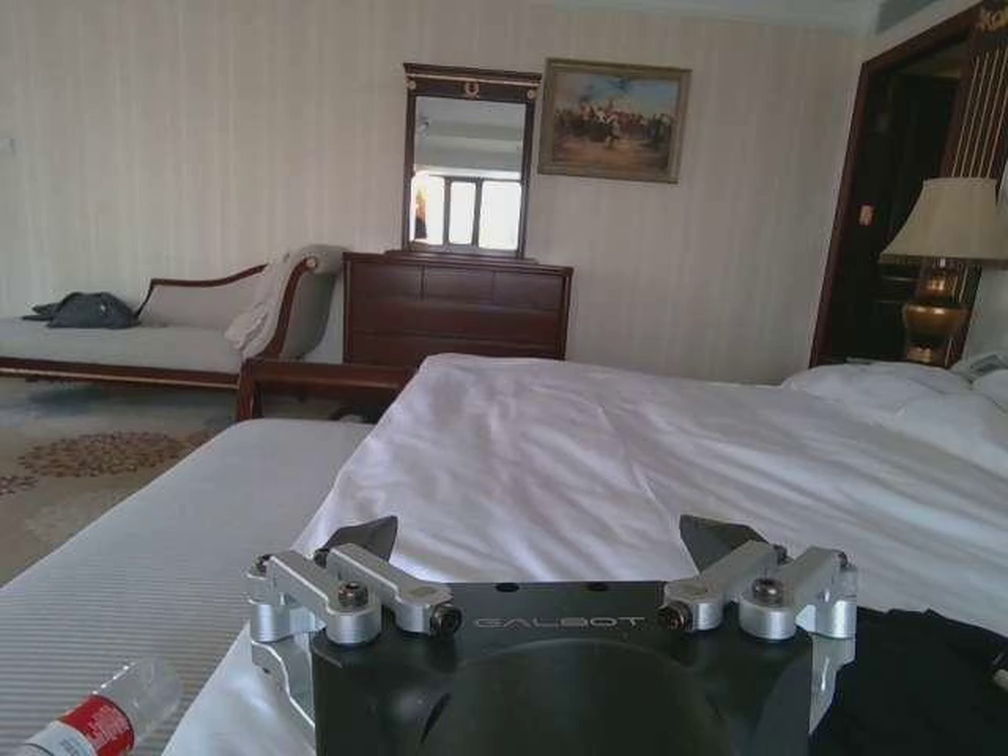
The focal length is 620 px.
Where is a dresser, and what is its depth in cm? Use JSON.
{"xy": [415, 306], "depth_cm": 315.9}
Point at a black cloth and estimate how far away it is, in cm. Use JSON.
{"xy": [79, 311], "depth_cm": 325.8}
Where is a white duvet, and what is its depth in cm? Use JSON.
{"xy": [520, 468], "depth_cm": 91.0}
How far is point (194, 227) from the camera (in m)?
3.483
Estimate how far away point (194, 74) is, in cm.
331.5
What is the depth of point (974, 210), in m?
2.235
